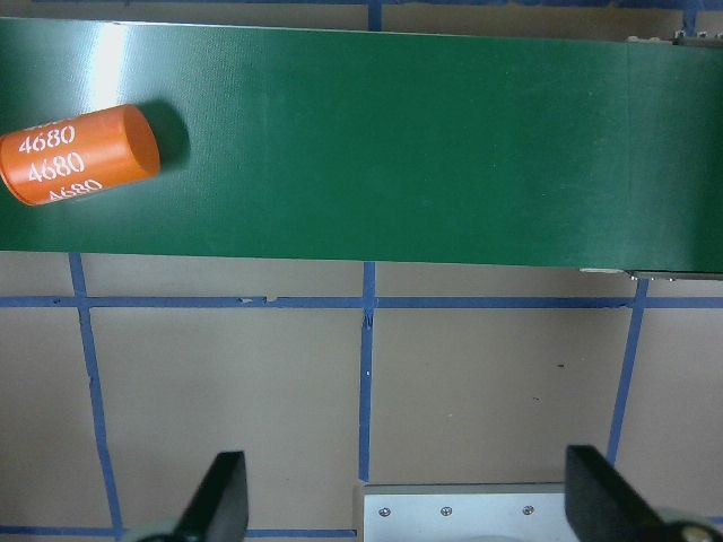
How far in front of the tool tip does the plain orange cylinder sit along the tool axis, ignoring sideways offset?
approx. 16.3 cm
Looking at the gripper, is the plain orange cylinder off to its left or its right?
left
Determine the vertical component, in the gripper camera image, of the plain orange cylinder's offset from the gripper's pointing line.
up by 11.0 cm
